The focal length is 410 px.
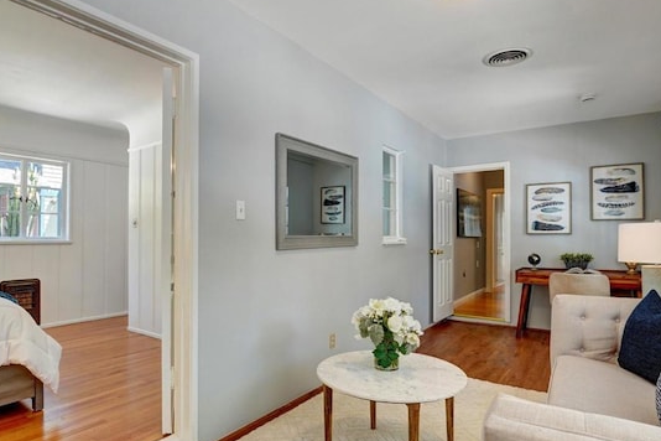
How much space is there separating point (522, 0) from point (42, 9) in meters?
2.33

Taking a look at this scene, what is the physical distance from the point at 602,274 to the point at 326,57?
3.40m

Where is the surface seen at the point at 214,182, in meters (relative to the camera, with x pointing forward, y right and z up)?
(2.16, -0.62, 0.20)

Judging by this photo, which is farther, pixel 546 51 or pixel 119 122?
pixel 119 122

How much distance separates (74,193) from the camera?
5062mm

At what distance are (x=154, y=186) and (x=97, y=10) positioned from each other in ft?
9.97

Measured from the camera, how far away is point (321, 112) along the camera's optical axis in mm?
3039

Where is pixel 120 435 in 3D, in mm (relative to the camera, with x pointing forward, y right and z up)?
(2202, -1166, -1192)

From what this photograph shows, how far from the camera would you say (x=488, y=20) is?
2.54 m

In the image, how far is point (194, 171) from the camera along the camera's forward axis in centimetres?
204

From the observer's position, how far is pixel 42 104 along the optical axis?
424cm

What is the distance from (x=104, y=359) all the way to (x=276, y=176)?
244 centimetres

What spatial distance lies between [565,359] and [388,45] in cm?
218

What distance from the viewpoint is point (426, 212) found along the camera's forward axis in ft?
16.5

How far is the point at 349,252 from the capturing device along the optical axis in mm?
3356

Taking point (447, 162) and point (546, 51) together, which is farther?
point (447, 162)

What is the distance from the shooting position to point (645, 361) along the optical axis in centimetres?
184

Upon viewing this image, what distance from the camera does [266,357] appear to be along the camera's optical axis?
2480mm

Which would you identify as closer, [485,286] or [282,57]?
[282,57]

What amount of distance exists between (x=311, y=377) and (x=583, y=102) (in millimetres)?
3608

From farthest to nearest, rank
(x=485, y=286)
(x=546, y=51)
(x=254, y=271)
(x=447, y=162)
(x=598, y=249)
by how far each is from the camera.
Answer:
1. (x=485, y=286)
2. (x=447, y=162)
3. (x=598, y=249)
4. (x=546, y=51)
5. (x=254, y=271)

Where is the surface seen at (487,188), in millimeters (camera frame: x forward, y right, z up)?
(8375, 3102, 625)

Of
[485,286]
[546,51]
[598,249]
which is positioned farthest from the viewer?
[485,286]
